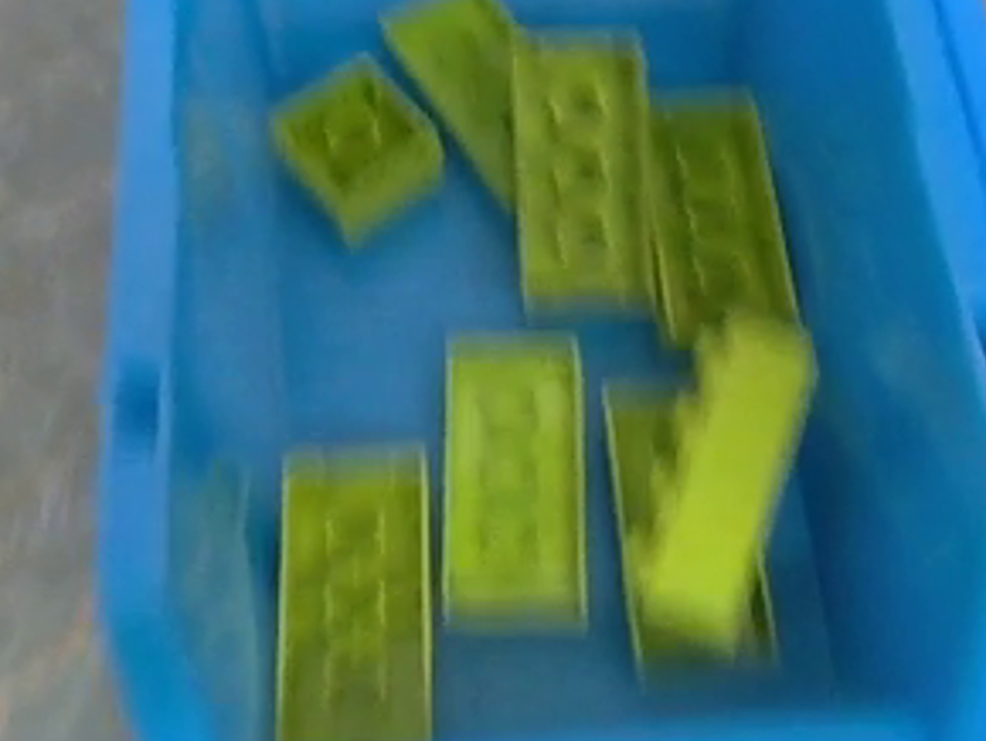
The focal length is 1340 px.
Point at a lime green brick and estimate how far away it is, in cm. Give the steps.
Pixel: (579, 83)
Endpoints: (579, 38), (585, 310)
Size in the image = sqrt((585 - 579)**2 + (310 - 38)**2) = 272 px
True size ~ 7.2 cm
Depth = focal length * true size / size in the image = 1340 * 7.2 / 272 = 35.5 cm
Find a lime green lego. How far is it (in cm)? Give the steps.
Pixel: (358, 144)
Endpoints: (314, 84), (403, 204)
Size in the image = sqrt((403 - 314)**2 + (204 - 84)**2) = 149 px
True size ~ 3.8 cm
Depth = focal length * true size / size in the image = 1340 * 3.8 / 149 = 34.2 cm
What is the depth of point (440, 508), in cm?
31.4
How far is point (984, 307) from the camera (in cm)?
22.7
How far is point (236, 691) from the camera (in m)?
0.241
